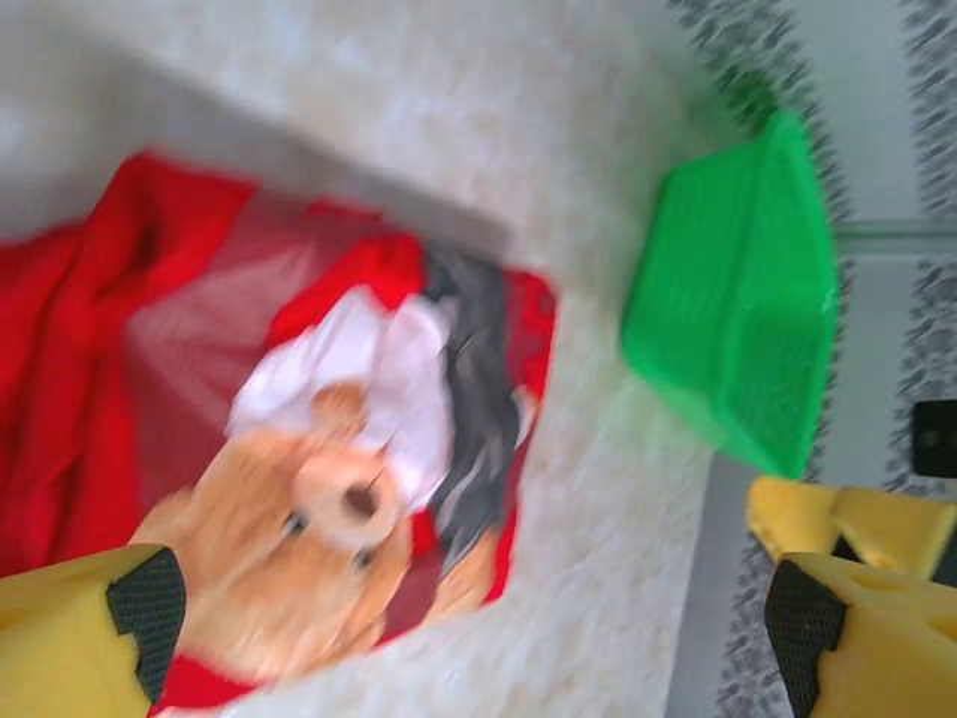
If you counted objects on each side of the photo's vertical midline, which side's count, right or left, would include the green basket seen at [728, 322]? right
If I add a logo on one half, which half makes it overlap the part of the red cloth seen at [75, 283], right or left? left
